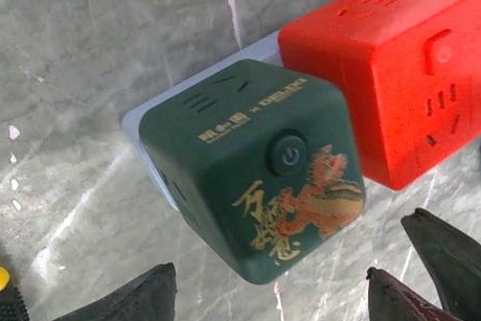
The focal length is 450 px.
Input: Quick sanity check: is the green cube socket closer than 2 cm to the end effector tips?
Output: no
